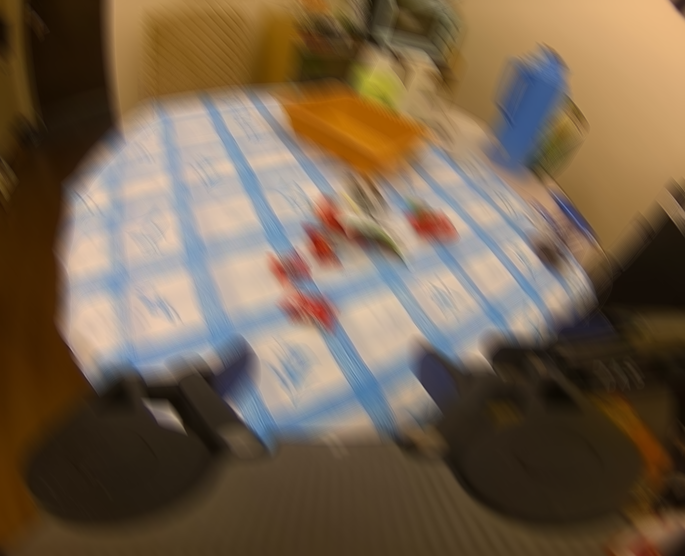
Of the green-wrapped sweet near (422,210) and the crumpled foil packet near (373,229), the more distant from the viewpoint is the green-wrapped sweet.
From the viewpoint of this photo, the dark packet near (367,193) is 50 centimeters away.
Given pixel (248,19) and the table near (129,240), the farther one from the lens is pixel (248,19).
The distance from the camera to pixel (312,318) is 35 centimeters.
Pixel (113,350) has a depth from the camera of 28 centimeters.
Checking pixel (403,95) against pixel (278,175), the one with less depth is pixel (278,175).
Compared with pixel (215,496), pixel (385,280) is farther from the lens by 38 centimeters.
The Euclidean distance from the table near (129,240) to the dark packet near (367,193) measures 37 centimeters.
